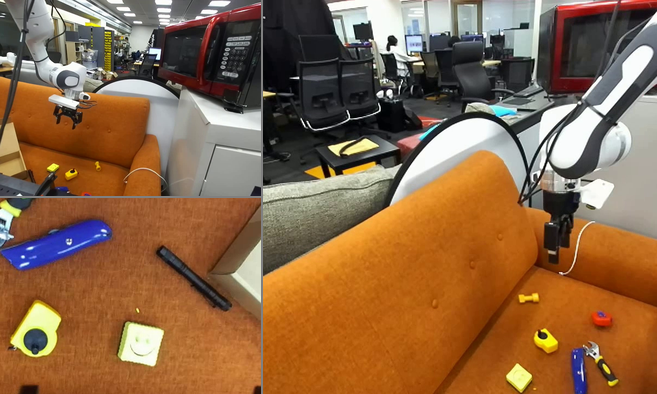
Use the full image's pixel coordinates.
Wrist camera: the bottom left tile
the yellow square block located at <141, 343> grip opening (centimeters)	5.4
